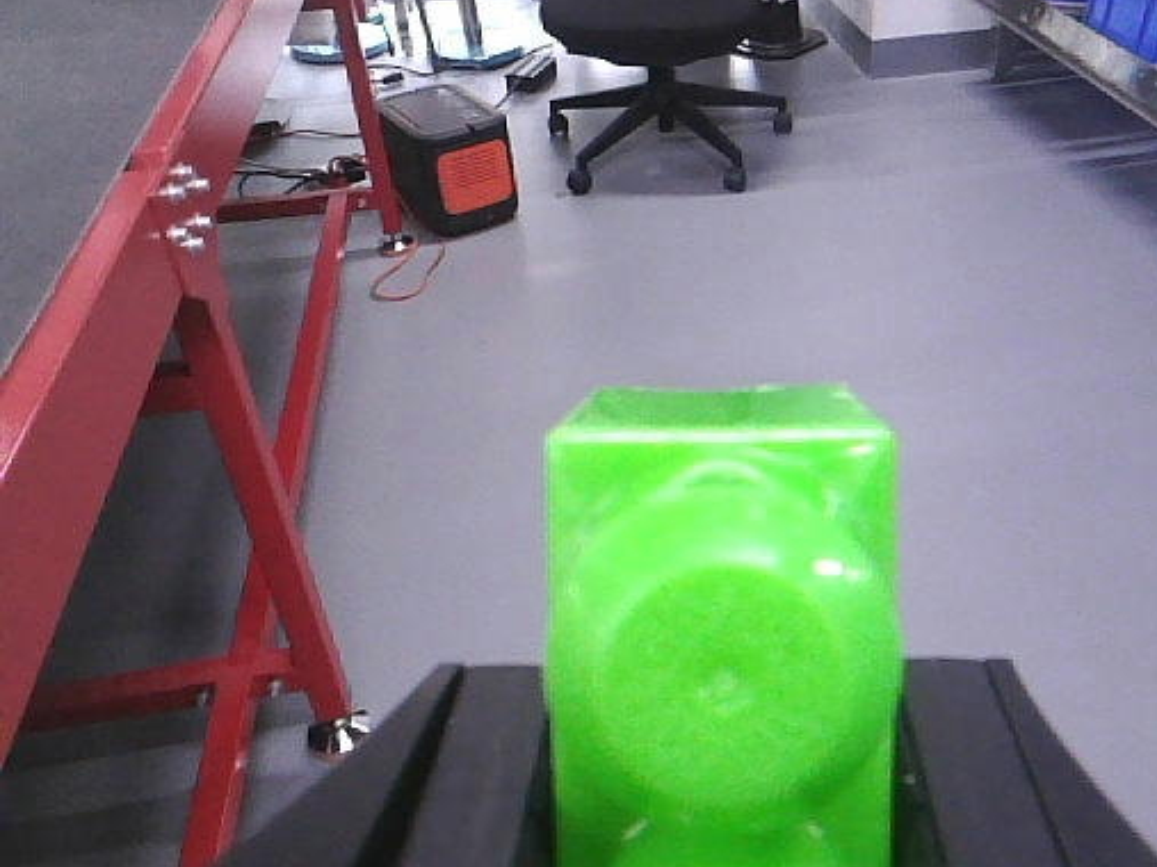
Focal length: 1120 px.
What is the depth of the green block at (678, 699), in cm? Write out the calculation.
True span ≈ 3.0 cm
Edge pixels: (546, 699), (900, 699)
Span in the image = 900 - 546 = 354 px
Distance from the camera = focal length × true span / span in the image = 1120 × 3.0 / 354 = 9.5 cm
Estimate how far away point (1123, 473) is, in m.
1.800
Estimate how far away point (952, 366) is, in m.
2.048
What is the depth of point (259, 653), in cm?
132.6
